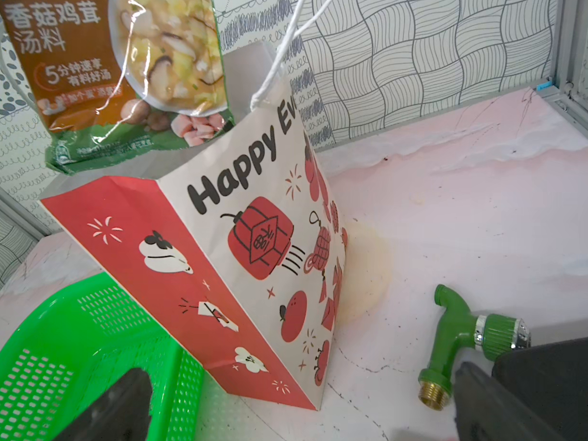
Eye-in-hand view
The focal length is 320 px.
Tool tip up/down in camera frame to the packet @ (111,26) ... up
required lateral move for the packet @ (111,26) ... left
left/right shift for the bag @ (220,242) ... 2 in left
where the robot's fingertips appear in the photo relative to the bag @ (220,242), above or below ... below
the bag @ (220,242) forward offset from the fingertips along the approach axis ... 4 in
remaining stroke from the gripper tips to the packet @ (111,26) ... 6 in
